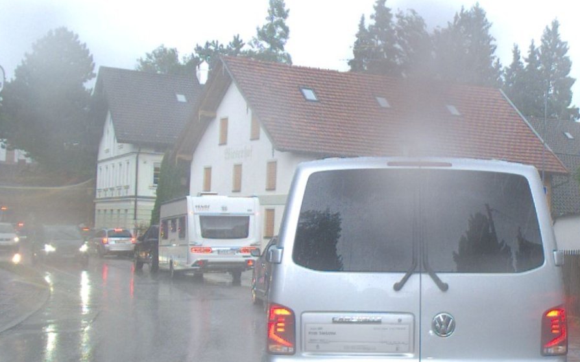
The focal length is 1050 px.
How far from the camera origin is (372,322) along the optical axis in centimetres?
590

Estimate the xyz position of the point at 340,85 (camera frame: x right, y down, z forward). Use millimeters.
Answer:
(2491, -4494, 52036)

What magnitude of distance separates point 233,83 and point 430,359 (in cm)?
4709

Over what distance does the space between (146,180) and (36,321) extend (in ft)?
168

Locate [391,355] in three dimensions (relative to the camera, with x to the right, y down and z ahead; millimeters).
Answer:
(567, 931, 5817)

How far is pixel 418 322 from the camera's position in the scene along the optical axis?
5822 millimetres

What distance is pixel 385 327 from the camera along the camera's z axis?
5837mm

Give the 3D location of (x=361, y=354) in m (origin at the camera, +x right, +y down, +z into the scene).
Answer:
(0.39, 0.92, 5.80)

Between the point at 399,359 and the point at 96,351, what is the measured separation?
350 inches

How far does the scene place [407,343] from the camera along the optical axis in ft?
19.0

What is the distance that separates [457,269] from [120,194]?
2733 inches

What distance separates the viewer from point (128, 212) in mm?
72358

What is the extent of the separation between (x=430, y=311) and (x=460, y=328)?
0.63ft

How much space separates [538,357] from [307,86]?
45.5 meters

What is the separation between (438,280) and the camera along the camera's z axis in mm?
5822

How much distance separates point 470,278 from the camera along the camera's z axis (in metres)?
5.83

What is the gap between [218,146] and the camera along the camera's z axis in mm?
53615

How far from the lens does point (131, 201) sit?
7022cm
